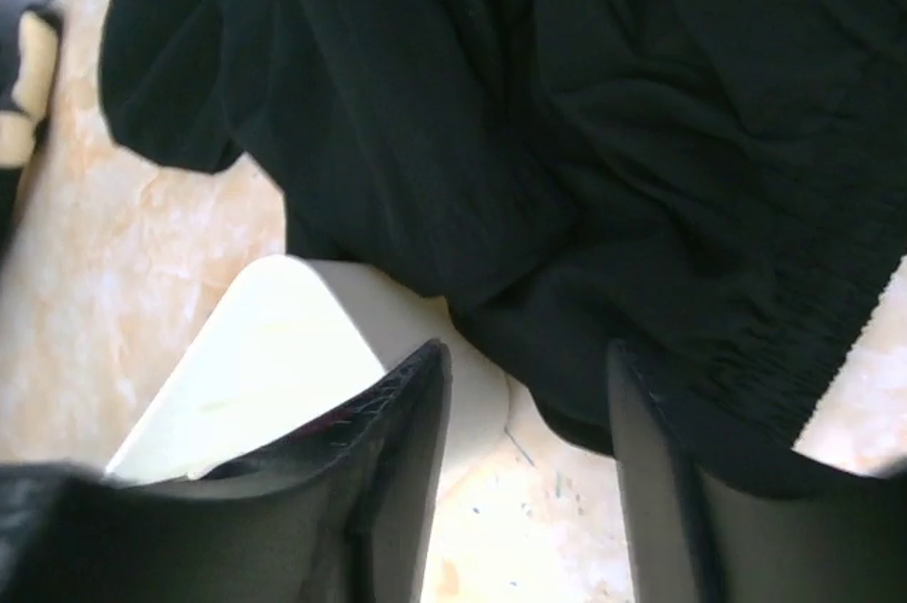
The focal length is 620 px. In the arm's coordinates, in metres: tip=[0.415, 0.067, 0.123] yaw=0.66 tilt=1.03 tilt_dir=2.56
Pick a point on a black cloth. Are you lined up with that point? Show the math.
Black cloth: at (632, 125)
Spot straight below the gripper: (657, 336)
Offset right in the image ≈ 0.005 m (as if seen from straight overhead; perspective puts the point's pixel left of the landing spot)
Offset up in the image ≈ 0.072 m
Image right, in the arm's axes = (cos(yaw), sin(yaw)) = (cos(0.66), sin(0.66)) = (0.790, 0.613)
Image up, in the arm's axes = (-sin(yaw), cos(yaw)) = (-0.613, 0.790)
Move = offset right · image right + offset up · image up = 0.005 · (0.790, 0.613) + 0.072 · (-0.613, 0.790) = (-0.040, 0.060) m
Target = tip + move = (0.415, 0.067) + (-0.040, 0.060) = (0.375, 0.127) m
Distance to move = √((-0.040)² + 0.060²) = 0.072 m
Lined up (within 0.02 m)? 0.072 ≥ 0.02, so no
